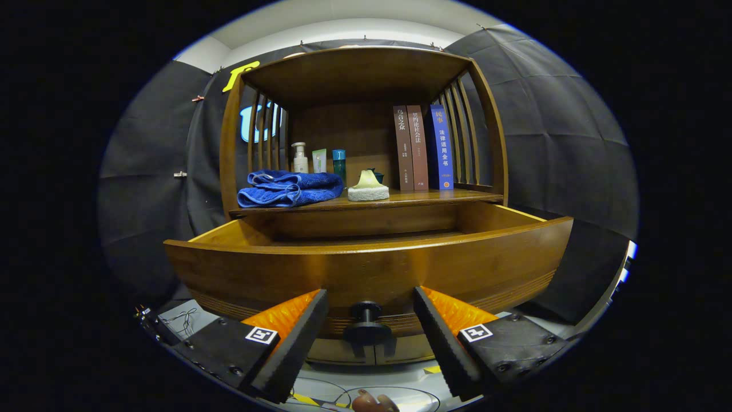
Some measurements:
the surface at <267, 320> distance to camera:
8.0 cm.
range to the surface at <495, 243>:
13.1 cm.
the surface at <238, 137> distance to camera:
79.0 cm.
distance from camera to the surface at <278, 253>:
12.8 cm.
